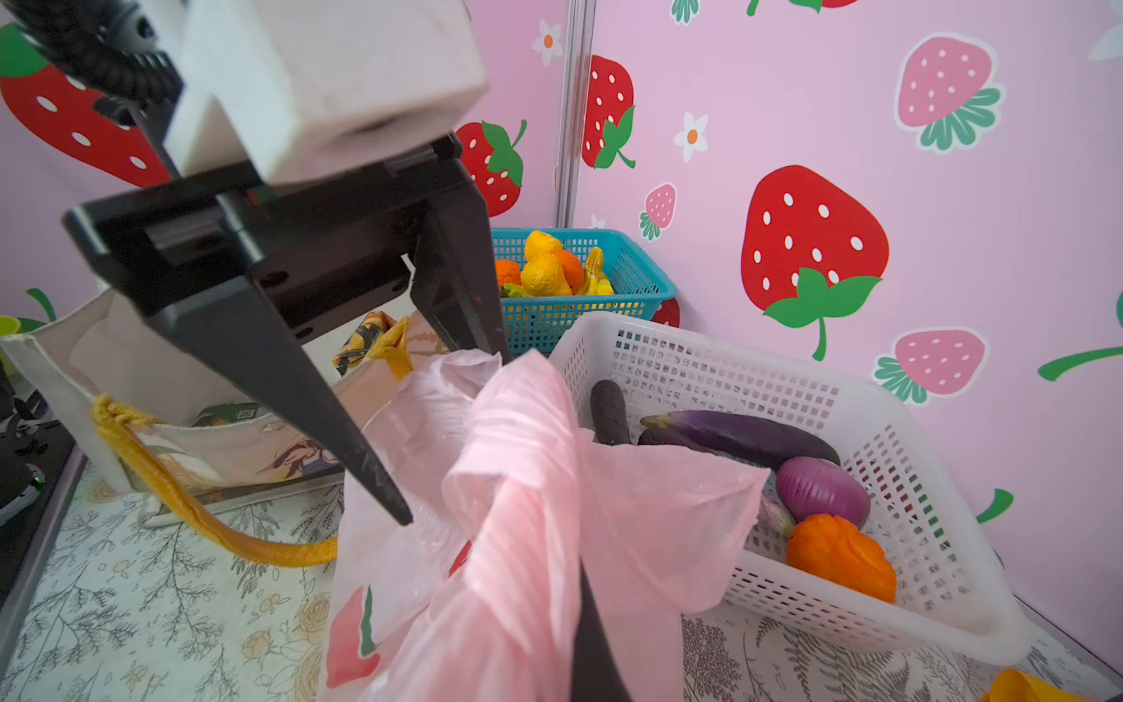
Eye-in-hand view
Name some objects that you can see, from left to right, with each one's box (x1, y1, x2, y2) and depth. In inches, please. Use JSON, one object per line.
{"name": "blue plastic basket", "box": [492, 229, 677, 356], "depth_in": 25.5}
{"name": "yellow lemon", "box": [522, 255, 571, 297], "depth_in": 22.4}
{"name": "yellow lemon", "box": [525, 230, 563, 262], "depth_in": 26.1}
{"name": "white plastic basket", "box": [550, 312, 1031, 666], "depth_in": 10.6}
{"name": "orange fruit", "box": [550, 249, 584, 291], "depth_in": 24.9}
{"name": "dark green cucumber", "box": [638, 428, 795, 537], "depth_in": 14.7}
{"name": "purple eggplant", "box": [641, 410, 841, 470], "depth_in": 16.9}
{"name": "purple onion", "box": [777, 457, 871, 529], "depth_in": 14.2}
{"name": "orange pumpkin", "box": [787, 514, 897, 603], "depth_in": 12.3}

